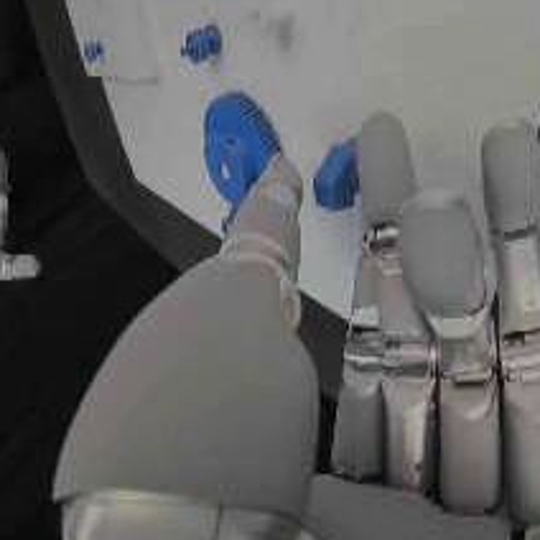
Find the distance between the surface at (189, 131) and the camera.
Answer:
251mm
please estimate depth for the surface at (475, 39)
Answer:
93mm
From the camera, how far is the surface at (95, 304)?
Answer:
885mm
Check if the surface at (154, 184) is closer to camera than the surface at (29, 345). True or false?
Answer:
True
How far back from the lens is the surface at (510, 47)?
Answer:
86mm
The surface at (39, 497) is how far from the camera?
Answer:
600mm
